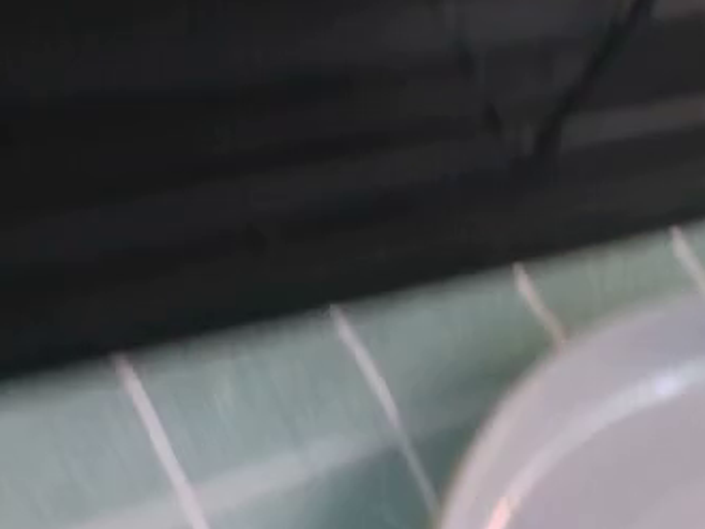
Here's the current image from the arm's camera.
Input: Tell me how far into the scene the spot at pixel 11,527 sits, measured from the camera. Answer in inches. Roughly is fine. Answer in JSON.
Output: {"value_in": 11}
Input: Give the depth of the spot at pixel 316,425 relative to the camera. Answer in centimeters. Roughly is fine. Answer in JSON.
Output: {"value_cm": 29}
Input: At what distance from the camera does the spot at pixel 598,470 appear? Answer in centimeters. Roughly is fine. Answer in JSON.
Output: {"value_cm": 28}
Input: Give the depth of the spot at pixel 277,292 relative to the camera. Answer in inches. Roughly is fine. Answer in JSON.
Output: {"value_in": 11}
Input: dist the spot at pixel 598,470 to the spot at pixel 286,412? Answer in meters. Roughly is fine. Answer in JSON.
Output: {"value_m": 0.07}
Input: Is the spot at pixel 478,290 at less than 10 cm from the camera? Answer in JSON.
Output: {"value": false}
